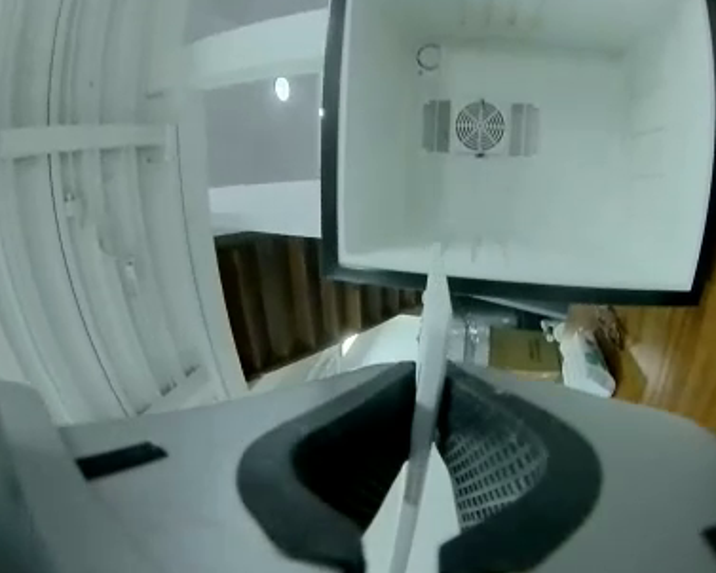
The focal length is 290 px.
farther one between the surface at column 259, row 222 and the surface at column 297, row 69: The surface at column 259, row 222.
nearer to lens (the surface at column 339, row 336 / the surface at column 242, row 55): The surface at column 242, row 55.
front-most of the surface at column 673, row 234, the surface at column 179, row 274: The surface at column 673, row 234.
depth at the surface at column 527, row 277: 27 cm.
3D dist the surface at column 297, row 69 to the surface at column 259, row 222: 90 cm.
